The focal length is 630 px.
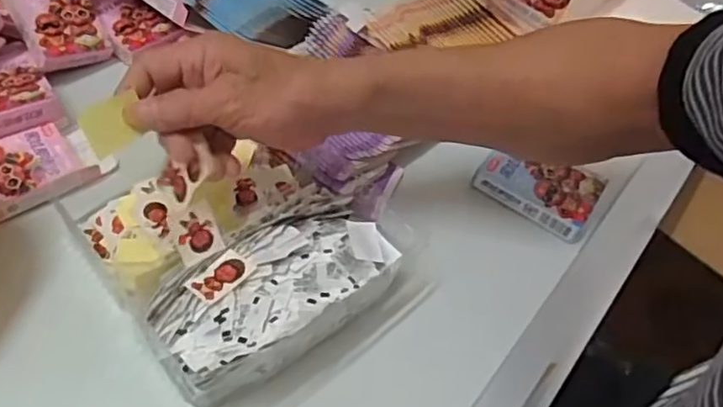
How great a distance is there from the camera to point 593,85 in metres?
0.405

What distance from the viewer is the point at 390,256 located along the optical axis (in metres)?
0.444

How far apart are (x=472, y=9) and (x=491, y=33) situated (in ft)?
0.120

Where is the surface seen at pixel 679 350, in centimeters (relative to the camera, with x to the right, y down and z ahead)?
(57.0, 26.3, 123.9)

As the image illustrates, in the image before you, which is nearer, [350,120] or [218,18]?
[350,120]

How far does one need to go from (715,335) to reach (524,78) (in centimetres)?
100.9

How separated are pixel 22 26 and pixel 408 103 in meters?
0.366

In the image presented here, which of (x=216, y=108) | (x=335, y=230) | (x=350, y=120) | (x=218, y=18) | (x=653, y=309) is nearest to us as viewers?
(x=216, y=108)

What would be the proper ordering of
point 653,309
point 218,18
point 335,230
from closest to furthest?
point 335,230, point 218,18, point 653,309

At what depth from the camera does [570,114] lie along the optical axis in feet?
1.359

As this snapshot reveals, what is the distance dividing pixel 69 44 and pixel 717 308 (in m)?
1.157

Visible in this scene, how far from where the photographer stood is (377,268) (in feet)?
1.426

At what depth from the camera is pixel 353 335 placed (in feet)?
1.441

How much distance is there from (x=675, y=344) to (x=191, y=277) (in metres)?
1.094

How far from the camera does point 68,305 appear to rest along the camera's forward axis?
420mm

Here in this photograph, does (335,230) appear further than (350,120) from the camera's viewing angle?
Yes

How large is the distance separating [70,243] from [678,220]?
70.6 cm

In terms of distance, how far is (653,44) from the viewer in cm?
40.4

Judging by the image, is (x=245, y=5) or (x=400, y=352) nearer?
(x=400, y=352)

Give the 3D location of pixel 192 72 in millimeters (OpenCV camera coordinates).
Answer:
(-104, -80, 371)

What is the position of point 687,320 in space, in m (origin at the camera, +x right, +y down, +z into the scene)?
(0.578, 0.207, 1.224)

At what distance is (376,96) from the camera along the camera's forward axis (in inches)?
15.34

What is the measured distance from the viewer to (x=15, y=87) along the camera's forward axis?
482 mm
